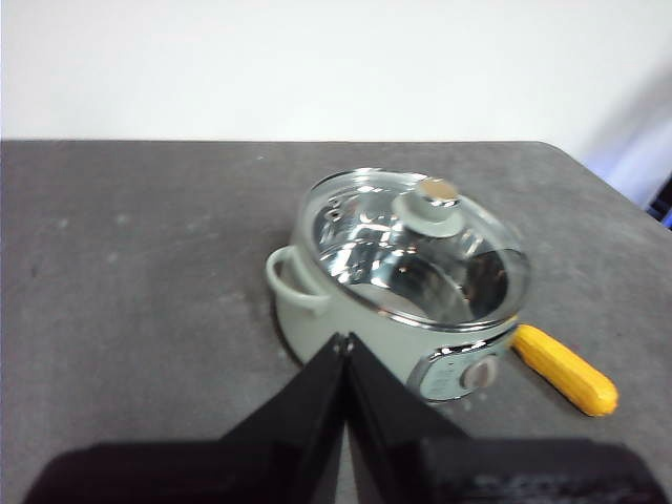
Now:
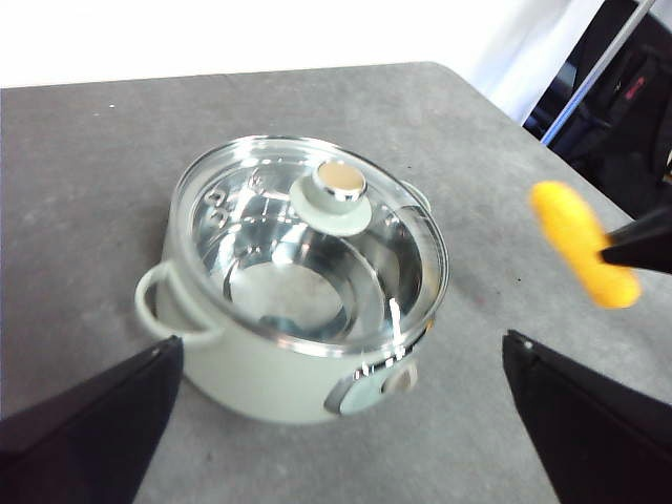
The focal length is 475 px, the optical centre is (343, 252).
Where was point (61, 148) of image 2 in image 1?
[219, 183]
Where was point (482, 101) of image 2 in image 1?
[591, 177]
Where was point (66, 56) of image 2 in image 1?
[232, 119]
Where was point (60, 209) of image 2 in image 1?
[213, 224]
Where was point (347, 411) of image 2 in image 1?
[425, 395]
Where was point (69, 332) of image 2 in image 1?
[208, 309]
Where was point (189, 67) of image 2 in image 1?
[322, 134]
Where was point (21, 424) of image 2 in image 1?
on the gripper
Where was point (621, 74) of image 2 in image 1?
out of view
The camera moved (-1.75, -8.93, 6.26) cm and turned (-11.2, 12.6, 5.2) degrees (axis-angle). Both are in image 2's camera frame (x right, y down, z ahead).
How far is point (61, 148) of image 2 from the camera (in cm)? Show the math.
In image 1: (219, 183)
Lens distortion: small
With the camera's turn undone = (219, 183) rotated by (11.2, -12.6, -5.2) degrees = (77, 91)
Parallax in y = 91 - 148 = -57 px
Pixels from centre = 91 - 252 = -161 px
Depth = (focal length * move down - pixels from centre * move ahead) / parallax = (475 * (-8.93) - (-161) * 6.26) / (-57) = (-4241.75 - (-1007.86)) / (-57) = -3233.89 / (-57) = 56.7 cm
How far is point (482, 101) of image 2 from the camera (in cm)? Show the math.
In image 1: (591, 177)
Lens distortion: small
With the camera's turn undone = (591, 177) rotated by (11.2, -12.6, -5.2) degrees = (468, 71)
Parallax in y = 71 - 101 = -30 px
Pixels from centre = 71 - 252 = -181 px
Depth = (focal length * move down - pixels from centre * move ahead) / parallax = (475 * (-8.93) - (-181) * 6.26) / (-30) = (-4241.75 - (-1133.06)) / (-30) = -3108.69 / (-30) = 103.6 cm
